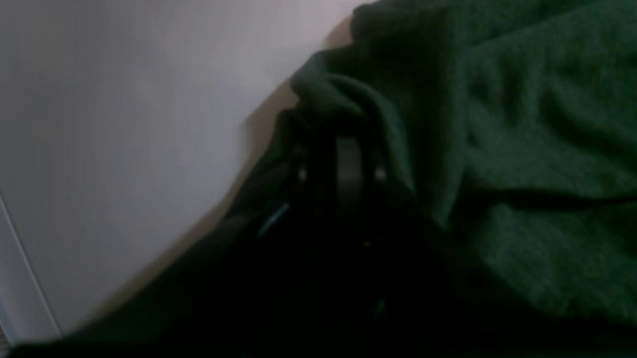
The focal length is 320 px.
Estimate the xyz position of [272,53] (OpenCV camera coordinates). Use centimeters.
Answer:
(-1.6, -4.3, 10.9)

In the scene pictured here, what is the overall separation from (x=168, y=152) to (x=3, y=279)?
7.7cm

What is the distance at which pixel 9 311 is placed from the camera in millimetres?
119

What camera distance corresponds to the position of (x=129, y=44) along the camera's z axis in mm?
112

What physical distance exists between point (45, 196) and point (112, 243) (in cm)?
2.9

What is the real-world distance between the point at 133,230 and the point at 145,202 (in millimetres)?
11

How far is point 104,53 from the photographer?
4.42 inches

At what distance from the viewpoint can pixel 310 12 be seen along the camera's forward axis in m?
0.11

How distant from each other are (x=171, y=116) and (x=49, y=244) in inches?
2.50

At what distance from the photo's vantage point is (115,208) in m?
0.12

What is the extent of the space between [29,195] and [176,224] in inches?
2.11

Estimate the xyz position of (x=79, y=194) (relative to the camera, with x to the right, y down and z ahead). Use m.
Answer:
(-0.084, 0.005, 0.115)

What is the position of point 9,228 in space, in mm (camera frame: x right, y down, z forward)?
(-110, 18, 117)

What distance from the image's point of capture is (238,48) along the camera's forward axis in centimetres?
11.0

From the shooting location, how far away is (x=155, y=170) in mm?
113

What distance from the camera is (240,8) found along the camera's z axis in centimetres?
10.9

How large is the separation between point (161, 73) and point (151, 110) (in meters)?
0.01

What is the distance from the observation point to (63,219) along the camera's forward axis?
11.6cm
